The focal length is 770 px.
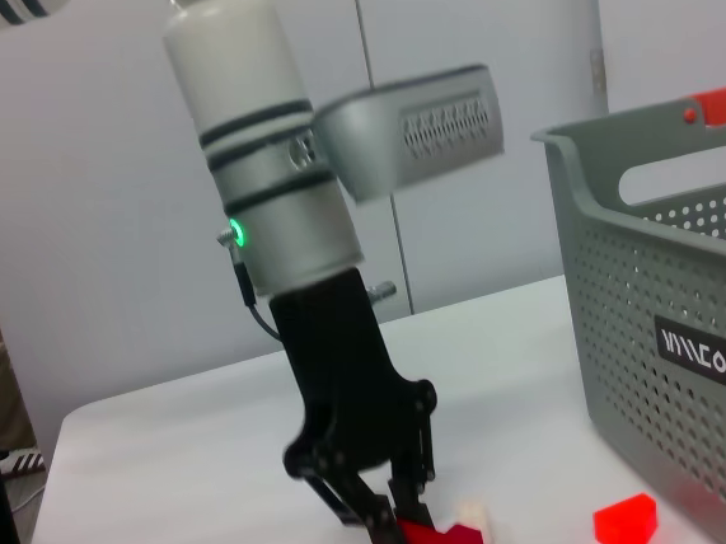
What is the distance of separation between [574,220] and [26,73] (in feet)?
1.701

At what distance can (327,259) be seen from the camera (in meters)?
0.387

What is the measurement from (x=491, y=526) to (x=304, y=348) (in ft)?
0.486

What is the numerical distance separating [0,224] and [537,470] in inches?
21.07

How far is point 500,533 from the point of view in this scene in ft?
1.386

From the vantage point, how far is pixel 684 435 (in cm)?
37.7

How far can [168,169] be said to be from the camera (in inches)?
29.28

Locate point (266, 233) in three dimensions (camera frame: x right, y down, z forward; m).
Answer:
(-0.048, -0.019, 0.385)

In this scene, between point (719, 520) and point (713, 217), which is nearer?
point (719, 520)

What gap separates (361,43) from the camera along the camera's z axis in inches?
29.83

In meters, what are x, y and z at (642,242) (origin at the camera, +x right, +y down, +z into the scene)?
(0.131, -0.014, 0.363)

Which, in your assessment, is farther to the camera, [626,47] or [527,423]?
[626,47]

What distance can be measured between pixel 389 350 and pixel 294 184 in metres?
0.359

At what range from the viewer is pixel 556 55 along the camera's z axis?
804 millimetres

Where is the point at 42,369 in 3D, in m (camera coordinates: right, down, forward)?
(-0.314, 0.095, 0.762)

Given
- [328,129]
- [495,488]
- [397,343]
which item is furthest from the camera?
[397,343]

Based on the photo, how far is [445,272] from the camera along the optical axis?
0.835 m

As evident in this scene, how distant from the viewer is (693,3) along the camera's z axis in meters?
0.735

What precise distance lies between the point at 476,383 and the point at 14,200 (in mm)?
455

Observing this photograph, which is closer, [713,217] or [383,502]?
[383,502]

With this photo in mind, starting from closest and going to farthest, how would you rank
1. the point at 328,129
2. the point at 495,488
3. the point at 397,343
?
the point at 328,129 < the point at 495,488 < the point at 397,343

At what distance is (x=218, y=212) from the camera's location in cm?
76.4

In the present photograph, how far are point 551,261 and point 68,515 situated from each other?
21.81 inches
